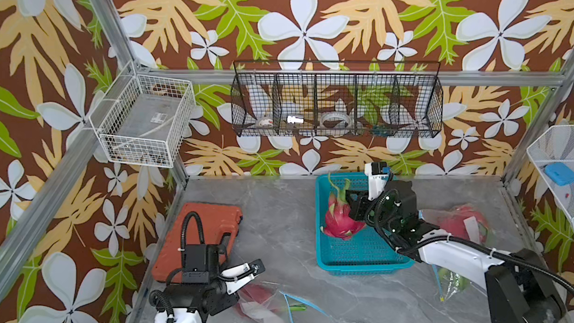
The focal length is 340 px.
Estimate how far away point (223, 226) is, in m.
1.029
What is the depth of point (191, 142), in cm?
114.3
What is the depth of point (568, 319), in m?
0.958
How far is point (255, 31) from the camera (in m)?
0.863
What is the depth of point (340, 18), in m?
0.841
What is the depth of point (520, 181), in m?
1.205
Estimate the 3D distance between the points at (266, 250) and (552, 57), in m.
0.962
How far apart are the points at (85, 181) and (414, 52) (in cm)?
86.3
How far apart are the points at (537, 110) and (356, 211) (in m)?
0.693
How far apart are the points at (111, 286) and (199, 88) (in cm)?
59.3
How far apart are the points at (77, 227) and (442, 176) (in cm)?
111.6
